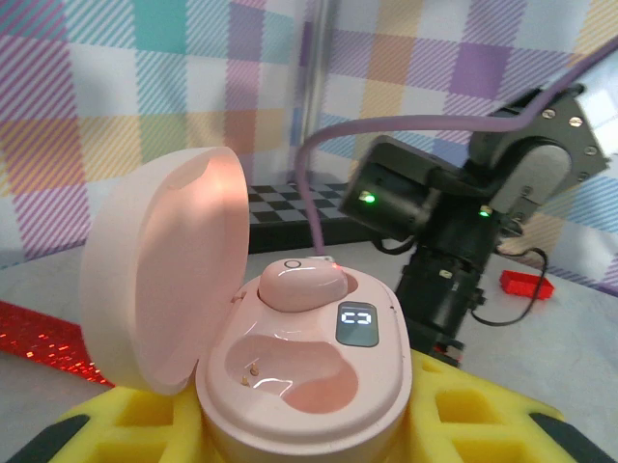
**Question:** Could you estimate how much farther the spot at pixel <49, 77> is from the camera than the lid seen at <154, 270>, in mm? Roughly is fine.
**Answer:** ~374 millimetres

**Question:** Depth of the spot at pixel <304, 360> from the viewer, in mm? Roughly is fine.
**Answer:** ~71 millimetres

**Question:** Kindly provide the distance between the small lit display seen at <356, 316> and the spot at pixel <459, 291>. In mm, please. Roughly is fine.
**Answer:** ~224 millimetres

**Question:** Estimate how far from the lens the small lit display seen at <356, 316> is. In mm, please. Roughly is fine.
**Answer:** ~80 millimetres

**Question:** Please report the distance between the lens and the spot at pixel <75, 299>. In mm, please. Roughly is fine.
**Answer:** ~414 millimetres

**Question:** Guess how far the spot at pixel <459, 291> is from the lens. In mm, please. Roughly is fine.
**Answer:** ~277 millimetres

